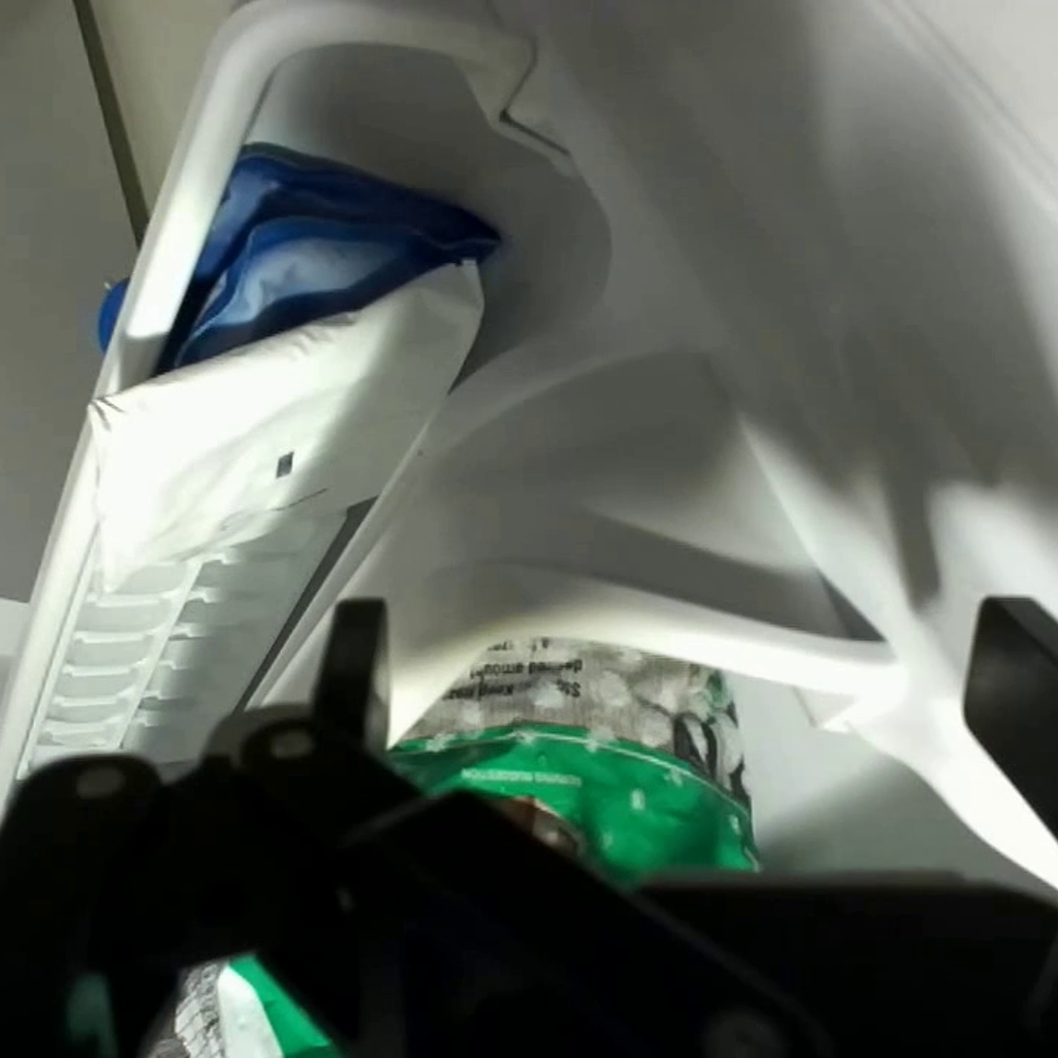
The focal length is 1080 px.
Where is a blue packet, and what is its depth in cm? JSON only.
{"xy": [329, 241], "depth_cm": 35.6}
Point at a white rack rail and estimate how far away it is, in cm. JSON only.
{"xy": [622, 617], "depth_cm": 18.3}
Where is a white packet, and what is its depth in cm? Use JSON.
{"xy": [299, 404], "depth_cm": 35.2}
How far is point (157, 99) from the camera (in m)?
1.244
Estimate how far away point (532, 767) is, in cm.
25.2
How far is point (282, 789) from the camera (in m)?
0.107
